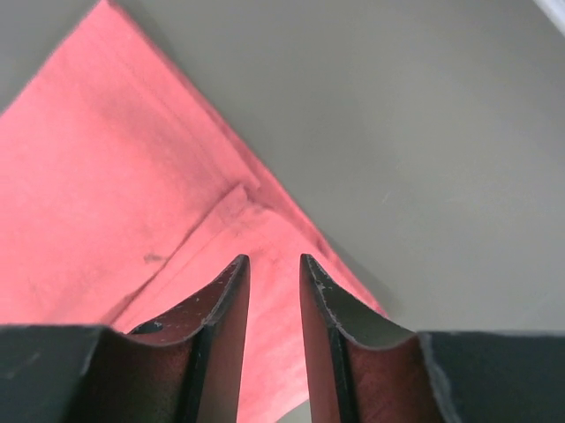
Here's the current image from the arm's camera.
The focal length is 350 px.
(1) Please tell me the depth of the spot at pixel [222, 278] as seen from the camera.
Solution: The distance between the lens and the spot at pixel [222, 278] is 11.2 cm.
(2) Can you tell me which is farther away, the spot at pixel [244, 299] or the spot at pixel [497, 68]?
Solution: Of the two, the spot at pixel [244, 299] and the spot at pixel [497, 68], the farther is the spot at pixel [497, 68].
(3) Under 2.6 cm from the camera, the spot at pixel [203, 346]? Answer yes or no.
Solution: No.
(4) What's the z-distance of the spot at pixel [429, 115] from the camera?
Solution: The scene depth at the spot at pixel [429, 115] is 18.6 cm.
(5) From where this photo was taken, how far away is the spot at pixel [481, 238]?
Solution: The spot at pixel [481, 238] has a depth from the camera of 19.9 cm.
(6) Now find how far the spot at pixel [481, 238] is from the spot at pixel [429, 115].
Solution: The distance separating the spot at pixel [429, 115] and the spot at pixel [481, 238] is roughly 7.8 cm.
